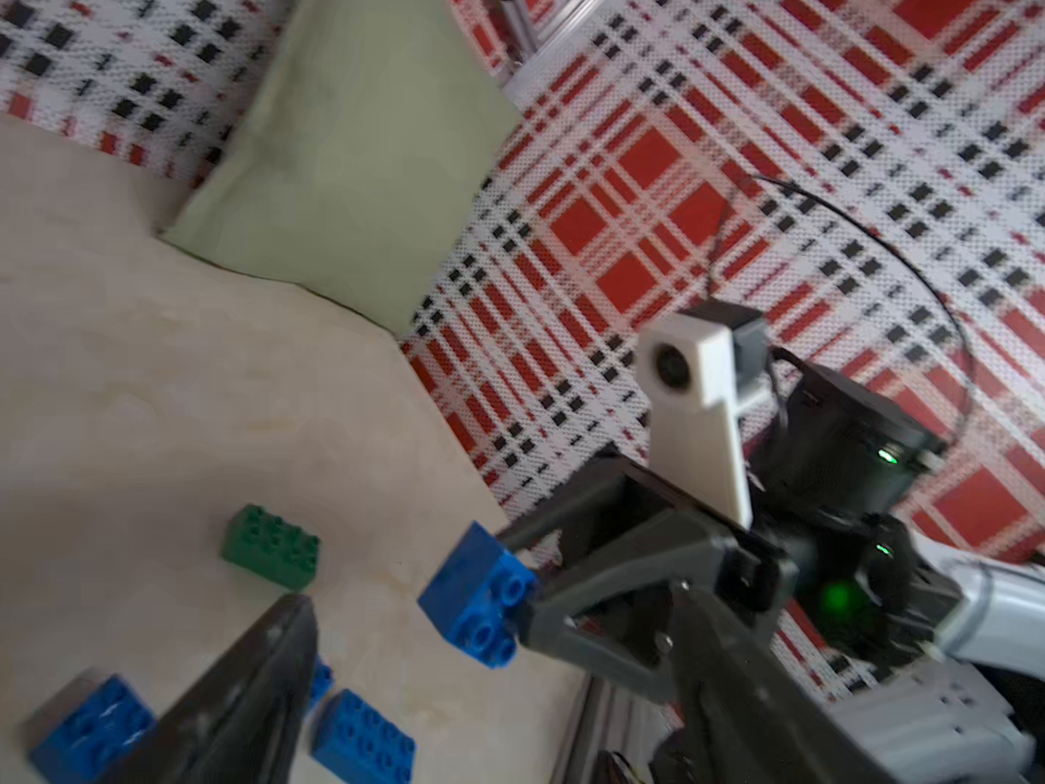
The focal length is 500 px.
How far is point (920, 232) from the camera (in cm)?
65.8
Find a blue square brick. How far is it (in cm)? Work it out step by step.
Pixel: (472, 600)
Edge pixels: (441, 567), (515, 619)
Size in the image = √((515 − 441)² + (619 − 567)²) = 90 px
Physical size ≈ 2.9 cm
Distance = focal length × physical size / size in the image = 500 × 2.9 / 90 = 16.1 cm
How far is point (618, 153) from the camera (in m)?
0.792
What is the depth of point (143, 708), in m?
0.231
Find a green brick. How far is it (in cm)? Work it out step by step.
Pixel: (269, 547)
Edge pixels: (229, 526), (316, 567)
Size in the image = √((316 − 229)² + (567 − 526)²) = 96 px
Physical size ≈ 6.5 cm
Distance = focal length × physical size / size in the image = 500 × 6.5 / 96 = 33.9 cm
